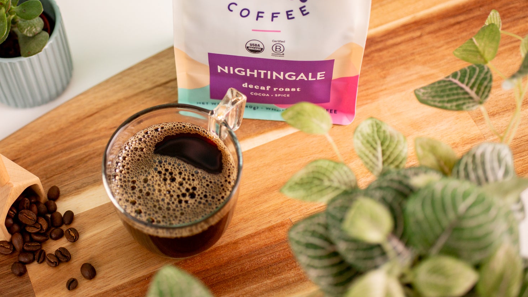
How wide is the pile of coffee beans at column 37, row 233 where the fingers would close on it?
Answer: 6.5cm
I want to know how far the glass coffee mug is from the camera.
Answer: Depth: 59.1cm.
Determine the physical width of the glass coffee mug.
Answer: Looks like 9.3cm.
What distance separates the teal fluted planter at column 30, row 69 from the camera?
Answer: Around 64.6cm.
